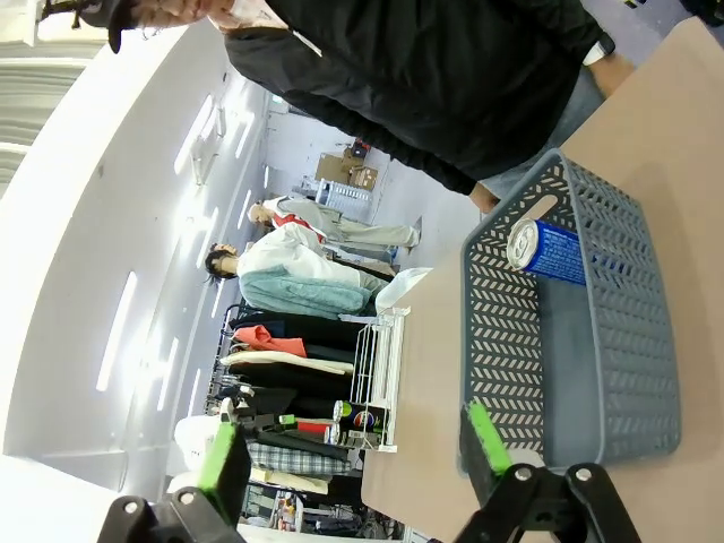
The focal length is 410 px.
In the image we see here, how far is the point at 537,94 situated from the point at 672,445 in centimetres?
58.4

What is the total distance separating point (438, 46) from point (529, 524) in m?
0.670

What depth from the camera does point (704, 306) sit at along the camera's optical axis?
310mm

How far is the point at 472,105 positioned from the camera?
0.636 meters

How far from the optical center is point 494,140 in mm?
684

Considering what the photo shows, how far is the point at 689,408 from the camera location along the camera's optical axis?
29.9 cm

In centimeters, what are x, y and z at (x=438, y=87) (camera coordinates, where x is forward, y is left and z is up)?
(61.9, -13.6, 32.4)

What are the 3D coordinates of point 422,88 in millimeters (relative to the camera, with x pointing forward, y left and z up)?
(626, -110, 323)

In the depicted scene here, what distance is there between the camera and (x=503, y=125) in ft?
2.167

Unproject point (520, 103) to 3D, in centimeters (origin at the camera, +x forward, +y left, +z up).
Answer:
(63.1, -28.6, 31.4)

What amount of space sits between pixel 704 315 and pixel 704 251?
0.067 metres

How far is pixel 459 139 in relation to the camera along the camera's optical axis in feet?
2.284

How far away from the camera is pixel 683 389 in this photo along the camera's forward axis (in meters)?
0.314

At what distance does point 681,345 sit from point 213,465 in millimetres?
444

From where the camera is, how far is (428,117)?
666mm

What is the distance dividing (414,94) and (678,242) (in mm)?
466

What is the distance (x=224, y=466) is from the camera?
0.343 ft

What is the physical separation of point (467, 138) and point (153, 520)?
733 mm
